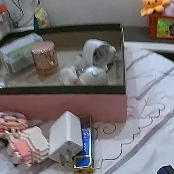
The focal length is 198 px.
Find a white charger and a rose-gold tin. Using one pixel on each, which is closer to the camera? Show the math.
White charger: at (67, 138), depth ≈ 21.1 cm
Rose-gold tin: at (45, 59), depth ≈ 34.6 cm
Depths: 21.1 < 34.6
Closer to the camera: white charger
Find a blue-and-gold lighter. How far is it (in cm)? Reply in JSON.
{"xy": [84, 154], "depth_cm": 21.8}
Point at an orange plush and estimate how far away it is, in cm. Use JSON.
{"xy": [153, 3], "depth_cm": 99.7}
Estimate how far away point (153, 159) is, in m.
0.209
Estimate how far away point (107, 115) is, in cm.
25.9
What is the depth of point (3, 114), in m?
0.267
